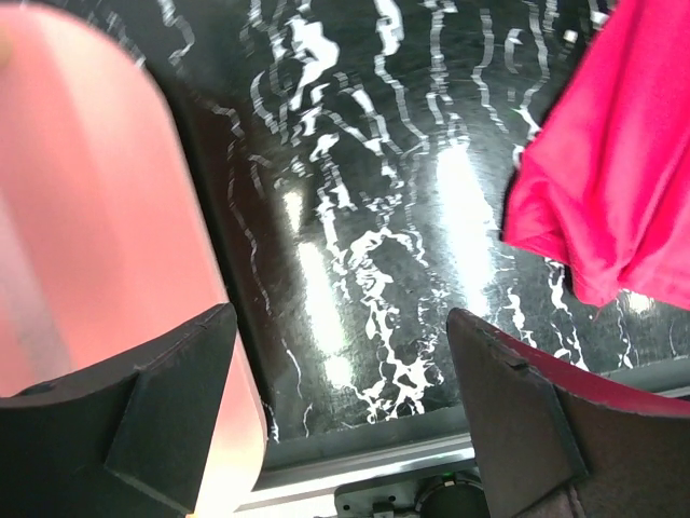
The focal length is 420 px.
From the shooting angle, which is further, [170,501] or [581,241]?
[581,241]

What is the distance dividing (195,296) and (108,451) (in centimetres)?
23.4

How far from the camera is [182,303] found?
297 millimetres

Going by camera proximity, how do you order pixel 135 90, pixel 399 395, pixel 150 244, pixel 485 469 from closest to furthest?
pixel 485 469
pixel 135 90
pixel 150 244
pixel 399 395

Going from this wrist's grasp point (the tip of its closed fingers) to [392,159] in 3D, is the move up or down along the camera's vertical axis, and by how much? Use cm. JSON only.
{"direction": "up", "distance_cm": 9.4}

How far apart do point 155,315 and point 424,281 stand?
0.651 feet

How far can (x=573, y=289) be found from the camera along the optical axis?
322 mm

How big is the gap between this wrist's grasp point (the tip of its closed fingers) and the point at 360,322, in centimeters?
18.3

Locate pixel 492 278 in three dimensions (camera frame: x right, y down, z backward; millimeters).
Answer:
(111, 12, -321)

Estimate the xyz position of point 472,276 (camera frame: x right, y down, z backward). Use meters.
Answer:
(0.096, 0.011, -0.321)

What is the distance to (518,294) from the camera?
0.324m

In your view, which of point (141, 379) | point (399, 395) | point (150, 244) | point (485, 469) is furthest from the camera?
point (399, 395)

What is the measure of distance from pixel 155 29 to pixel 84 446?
300mm

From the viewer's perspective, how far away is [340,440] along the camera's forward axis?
0.369 meters

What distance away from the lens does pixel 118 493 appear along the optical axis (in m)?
0.075

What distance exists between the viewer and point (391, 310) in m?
0.327

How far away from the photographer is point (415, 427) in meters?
0.365

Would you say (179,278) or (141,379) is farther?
(179,278)

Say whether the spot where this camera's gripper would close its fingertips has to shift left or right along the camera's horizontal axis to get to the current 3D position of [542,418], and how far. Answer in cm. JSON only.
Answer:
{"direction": "right", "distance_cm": 3.9}

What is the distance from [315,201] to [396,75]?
104 millimetres

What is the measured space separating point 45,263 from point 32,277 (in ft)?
0.045

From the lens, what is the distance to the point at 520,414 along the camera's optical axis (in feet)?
0.293

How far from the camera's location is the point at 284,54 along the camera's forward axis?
0.285 meters

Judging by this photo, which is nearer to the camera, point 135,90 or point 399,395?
point 135,90

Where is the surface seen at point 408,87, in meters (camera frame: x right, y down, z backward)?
(0.043, -0.121, -0.290)

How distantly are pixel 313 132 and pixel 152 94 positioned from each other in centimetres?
10.6

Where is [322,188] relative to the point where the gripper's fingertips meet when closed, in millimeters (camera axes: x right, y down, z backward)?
(-15, -73, -157)
